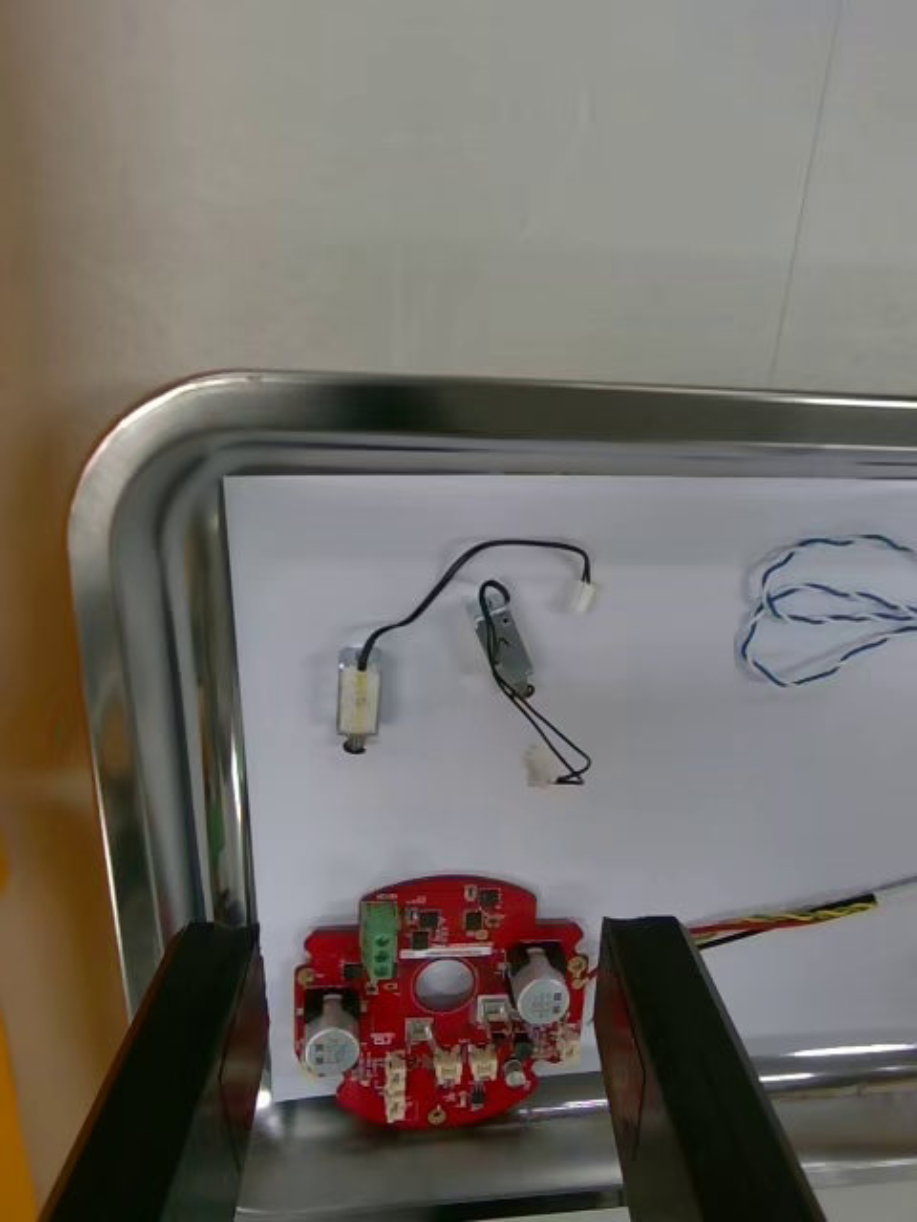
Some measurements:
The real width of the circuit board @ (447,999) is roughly 9.1 cm.
